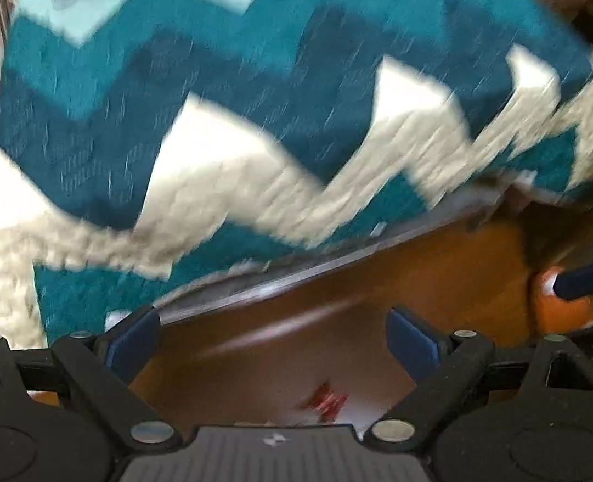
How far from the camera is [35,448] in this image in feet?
0.16

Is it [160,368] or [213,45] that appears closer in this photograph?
[213,45]

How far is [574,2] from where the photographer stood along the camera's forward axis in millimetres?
646

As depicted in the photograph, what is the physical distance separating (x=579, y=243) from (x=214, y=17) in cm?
59.0

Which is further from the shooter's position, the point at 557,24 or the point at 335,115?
the point at 557,24

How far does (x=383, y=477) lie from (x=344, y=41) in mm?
312

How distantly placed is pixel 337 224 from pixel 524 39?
10.67 inches

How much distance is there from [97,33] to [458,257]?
596 millimetres

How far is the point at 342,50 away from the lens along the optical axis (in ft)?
0.96

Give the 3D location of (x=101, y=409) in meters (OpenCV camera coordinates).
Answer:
(-0.034, 0.031, 0.063)

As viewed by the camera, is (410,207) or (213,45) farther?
(410,207)

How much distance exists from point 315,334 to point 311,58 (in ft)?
1.28

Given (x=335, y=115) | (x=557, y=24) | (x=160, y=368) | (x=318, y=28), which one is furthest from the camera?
(x=160, y=368)

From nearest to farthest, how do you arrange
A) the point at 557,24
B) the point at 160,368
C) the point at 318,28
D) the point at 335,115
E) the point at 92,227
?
the point at 92,227 < the point at 335,115 < the point at 318,28 < the point at 557,24 < the point at 160,368

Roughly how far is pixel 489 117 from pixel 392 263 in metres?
0.34

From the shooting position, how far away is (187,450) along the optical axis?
5.7 cm

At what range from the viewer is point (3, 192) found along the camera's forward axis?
0.21 metres

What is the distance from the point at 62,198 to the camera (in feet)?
0.71

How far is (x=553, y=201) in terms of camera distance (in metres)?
0.53

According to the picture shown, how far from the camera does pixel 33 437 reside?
5.1 cm

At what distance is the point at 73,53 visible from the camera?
27.4 centimetres

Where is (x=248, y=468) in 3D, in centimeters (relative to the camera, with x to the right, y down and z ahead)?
(-0.7, 3.4, 5.4)

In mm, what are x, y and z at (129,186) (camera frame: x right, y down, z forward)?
(-98, -31, 226)
